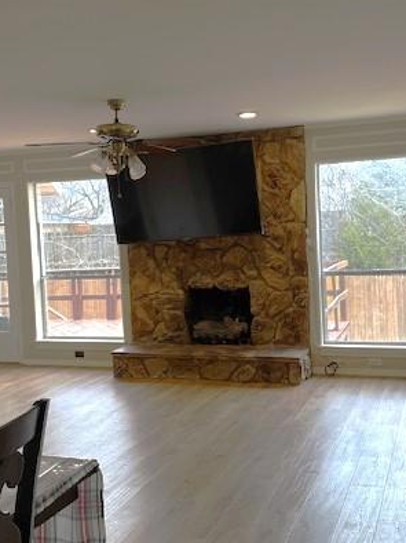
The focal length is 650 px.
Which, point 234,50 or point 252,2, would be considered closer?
point 252,2

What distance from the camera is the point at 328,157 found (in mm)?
6517

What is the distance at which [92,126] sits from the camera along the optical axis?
5804 mm

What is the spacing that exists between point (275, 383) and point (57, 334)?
2.93 m

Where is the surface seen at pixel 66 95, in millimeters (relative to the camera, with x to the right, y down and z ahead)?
(-946, -1219, 4565)

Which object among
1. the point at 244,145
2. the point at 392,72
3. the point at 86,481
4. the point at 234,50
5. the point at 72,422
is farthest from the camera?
the point at 244,145

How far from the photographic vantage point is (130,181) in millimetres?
6925

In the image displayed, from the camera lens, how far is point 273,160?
21.7 ft

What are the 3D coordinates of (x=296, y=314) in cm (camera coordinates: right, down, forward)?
(95, 44, 665)

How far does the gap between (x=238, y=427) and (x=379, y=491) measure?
1477mm

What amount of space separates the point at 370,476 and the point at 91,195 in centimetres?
482

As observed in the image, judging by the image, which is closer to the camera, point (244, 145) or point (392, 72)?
point (392, 72)

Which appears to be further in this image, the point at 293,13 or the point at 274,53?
the point at 274,53

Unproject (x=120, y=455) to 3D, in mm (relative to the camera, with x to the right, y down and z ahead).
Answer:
(-559, 1246, 4428)

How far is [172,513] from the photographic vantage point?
3.48 m

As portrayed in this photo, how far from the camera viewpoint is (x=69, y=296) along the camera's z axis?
25.4 feet

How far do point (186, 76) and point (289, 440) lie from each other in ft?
8.40

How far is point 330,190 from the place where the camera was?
6615 millimetres

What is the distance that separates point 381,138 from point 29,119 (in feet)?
10.7

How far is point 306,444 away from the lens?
4.48 metres

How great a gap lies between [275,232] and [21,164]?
3126mm

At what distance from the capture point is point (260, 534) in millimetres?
3204

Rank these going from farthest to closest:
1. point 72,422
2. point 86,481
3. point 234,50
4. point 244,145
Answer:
1. point 244,145
2. point 72,422
3. point 234,50
4. point 86,481
